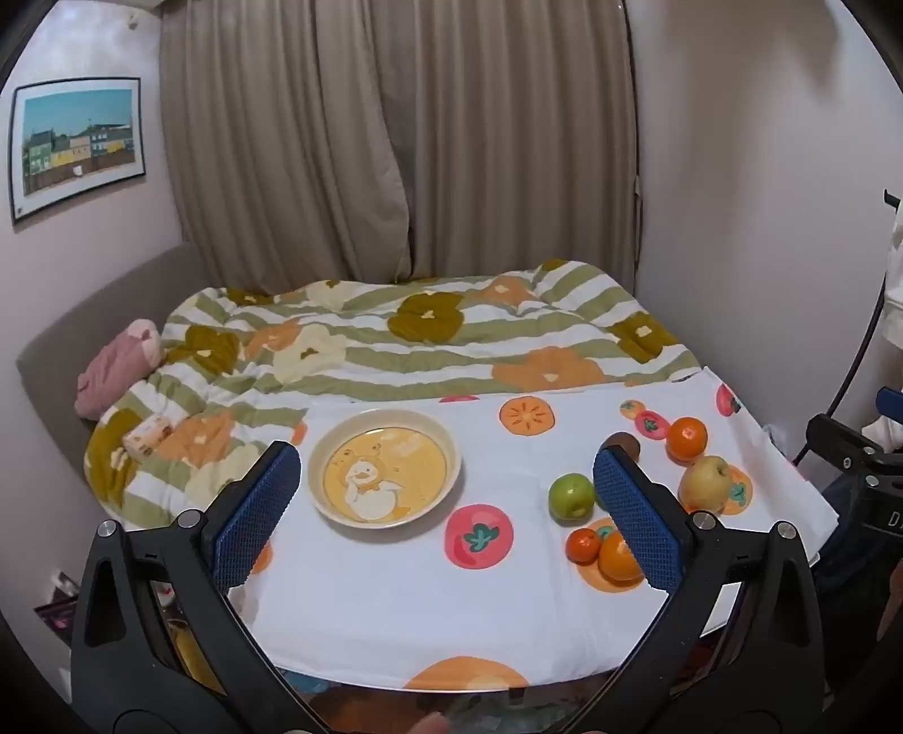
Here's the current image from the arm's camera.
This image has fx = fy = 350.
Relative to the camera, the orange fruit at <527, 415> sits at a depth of 50 centimetres.
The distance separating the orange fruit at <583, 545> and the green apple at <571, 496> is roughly 6 centimetres.
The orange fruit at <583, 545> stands 3 centimetres high.
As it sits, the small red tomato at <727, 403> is 3 centimetres tall.
